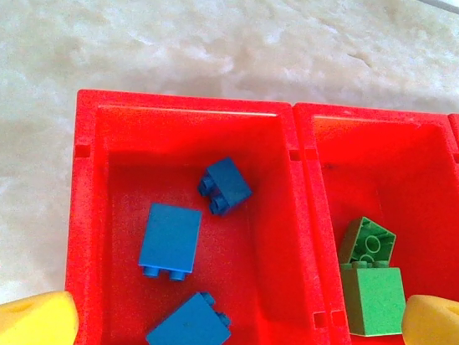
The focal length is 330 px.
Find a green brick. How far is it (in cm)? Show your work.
Position in the image: (373, 291)
Edge pixels: (370, 267), (379, 335)
Size in the image = sqrt((379 - 370)^2 + (335 - 267)^2) = 69 px
True size: about 3.9 cm
Distance from the camera = focal length * true size / size in the image = 330 * 3.9 / 69 = 18.7 cm
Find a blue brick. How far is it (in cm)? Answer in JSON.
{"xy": [195, 330], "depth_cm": 18.8}
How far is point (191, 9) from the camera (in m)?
0.30
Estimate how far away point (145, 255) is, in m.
0.19
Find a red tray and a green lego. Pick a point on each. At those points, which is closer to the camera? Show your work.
Red tray: pixel (145, 150), depth: about 21.5 cm
Green lego: pixel (368, 242), depth: about 25.5 cm
Depths: 21.5 < 25.5
Answer: red tray
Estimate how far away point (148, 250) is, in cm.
19.4
